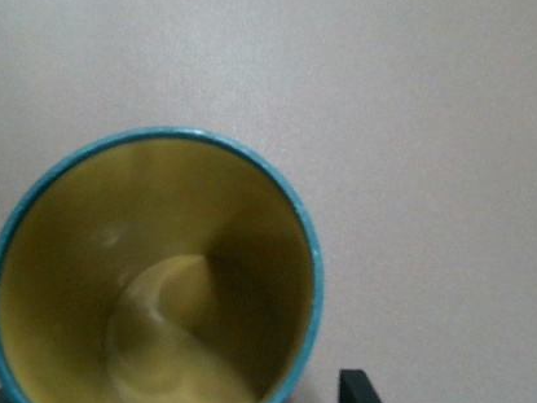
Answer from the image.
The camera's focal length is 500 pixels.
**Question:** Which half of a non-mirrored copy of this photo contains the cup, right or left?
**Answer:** left

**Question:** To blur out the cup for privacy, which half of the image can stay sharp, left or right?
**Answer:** right

